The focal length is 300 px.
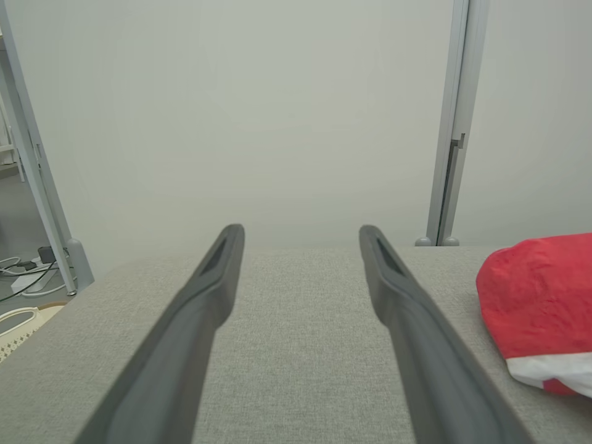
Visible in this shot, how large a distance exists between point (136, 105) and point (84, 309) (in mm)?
498

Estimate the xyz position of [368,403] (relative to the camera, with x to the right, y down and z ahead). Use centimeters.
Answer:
(5.7, 14.3, 23.5)

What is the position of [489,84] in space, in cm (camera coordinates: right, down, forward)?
(41.4, -29.5, 60.5)

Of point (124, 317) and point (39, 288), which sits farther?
point (39, 288)

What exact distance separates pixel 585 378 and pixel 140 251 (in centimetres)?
91.8

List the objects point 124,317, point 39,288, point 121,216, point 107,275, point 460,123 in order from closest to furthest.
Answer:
point 124,317 < point 107,275 < point 460,123 < point 121,216 < point 39,288

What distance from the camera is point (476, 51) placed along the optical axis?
0.59m

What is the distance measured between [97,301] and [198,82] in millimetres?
489

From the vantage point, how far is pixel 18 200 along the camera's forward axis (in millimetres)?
1929

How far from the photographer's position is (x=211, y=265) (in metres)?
0.09

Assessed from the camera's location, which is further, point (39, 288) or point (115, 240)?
point (39, 288)

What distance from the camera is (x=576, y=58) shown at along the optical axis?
1.853 feet

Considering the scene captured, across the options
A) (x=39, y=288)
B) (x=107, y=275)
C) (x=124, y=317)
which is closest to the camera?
(x=124, y=317)

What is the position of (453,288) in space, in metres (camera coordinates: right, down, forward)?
(0.191, 0.080, 0.356)

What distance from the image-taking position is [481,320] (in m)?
0.30

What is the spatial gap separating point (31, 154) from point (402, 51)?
0.97 metres

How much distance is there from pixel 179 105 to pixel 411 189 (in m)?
0.58

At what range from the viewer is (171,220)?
80.9 cm

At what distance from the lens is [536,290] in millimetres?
245

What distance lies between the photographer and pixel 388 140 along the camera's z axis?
2.211 ft

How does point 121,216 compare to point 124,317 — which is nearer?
point 124,317

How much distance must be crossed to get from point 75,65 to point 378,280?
86.6 centimetres

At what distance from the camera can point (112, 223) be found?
2.725 ft
